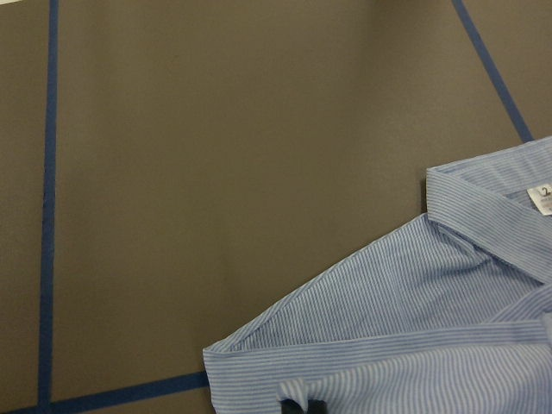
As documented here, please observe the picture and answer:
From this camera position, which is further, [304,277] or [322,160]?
[322,160]

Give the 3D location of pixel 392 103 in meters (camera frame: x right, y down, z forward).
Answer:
(0.101, -0.091, 0.347)

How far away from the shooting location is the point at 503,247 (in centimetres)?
29.0

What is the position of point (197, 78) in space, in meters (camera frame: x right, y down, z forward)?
(-0.073, -0.121, 0.370)

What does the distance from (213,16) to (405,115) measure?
212 millimetres

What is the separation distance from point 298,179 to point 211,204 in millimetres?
73

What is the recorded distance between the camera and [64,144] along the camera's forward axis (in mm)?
352

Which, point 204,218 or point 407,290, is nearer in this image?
point 407,290

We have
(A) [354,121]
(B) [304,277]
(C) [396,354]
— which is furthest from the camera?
(A) [354,121]

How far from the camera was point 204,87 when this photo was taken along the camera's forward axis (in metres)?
0.366

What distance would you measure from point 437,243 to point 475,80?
0.525 feet

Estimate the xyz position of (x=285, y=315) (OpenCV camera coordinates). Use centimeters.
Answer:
(0.6, 7.4, 28.2)

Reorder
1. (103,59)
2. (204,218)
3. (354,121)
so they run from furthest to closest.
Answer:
(103,59) > (354,121) > (204,218)

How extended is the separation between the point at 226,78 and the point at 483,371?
30.5cm

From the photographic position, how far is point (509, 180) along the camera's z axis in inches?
12.24

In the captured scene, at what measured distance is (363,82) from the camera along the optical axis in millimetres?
358

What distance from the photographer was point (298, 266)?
29.9 centimetres

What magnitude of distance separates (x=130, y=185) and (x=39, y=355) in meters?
0.142

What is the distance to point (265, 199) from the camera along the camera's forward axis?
1.051 feet

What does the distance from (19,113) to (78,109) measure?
0.183 ft

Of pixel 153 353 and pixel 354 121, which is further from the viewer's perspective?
pixel 354 121

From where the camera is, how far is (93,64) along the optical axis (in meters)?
0.384

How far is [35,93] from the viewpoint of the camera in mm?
375
